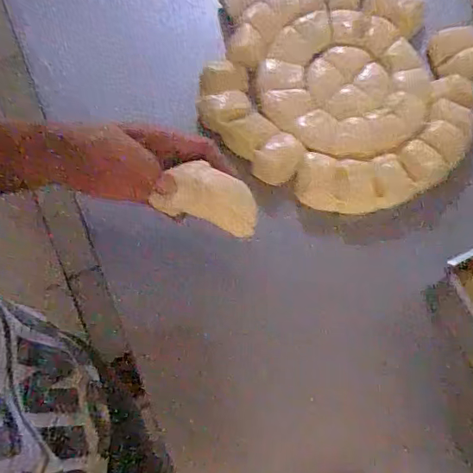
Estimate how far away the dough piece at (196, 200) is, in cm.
36.2
